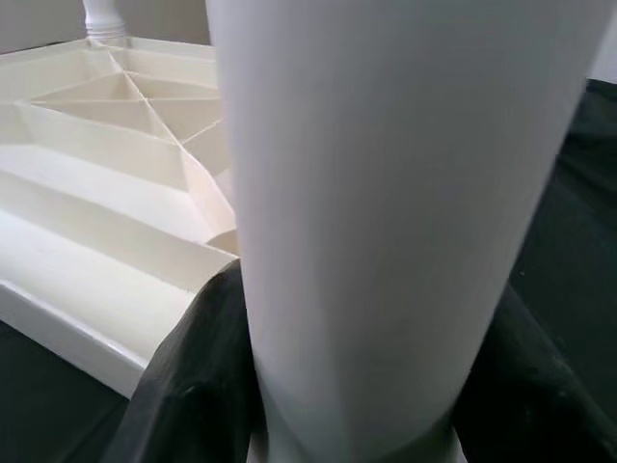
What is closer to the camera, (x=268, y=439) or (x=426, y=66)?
(x=426, y=66)

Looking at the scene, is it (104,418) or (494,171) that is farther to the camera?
(104,418)

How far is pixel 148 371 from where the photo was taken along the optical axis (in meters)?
0.057

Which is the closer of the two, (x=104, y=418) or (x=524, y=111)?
(x=524, y=111)

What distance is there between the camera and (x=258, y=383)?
0.062 meters

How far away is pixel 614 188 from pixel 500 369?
298 millimetres

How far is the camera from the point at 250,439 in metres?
0.066

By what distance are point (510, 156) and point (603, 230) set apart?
0.819 feet

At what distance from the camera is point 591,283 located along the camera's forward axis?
0.660 ft

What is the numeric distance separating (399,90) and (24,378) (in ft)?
0.529

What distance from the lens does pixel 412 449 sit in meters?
0.059

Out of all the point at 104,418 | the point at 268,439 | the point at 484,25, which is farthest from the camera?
the point at 104,418

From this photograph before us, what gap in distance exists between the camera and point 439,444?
0.061 metres

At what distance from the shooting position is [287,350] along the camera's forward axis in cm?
5.5

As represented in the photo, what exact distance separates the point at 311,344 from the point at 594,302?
196mm

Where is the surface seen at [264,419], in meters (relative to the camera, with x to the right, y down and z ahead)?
(-0.007, 0.032, 0.063)

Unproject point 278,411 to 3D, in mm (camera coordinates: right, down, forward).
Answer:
(-5, 29, 60)

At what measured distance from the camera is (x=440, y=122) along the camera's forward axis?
47 millimetres

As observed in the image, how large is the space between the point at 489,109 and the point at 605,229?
25.8cm

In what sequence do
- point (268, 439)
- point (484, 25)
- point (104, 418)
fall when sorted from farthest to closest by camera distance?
point (104, 418), point (268, 439), point (484, 25)

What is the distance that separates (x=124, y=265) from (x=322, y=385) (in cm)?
14.5

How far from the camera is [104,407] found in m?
0.133

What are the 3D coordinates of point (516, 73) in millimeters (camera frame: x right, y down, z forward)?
(24, -18, 45)
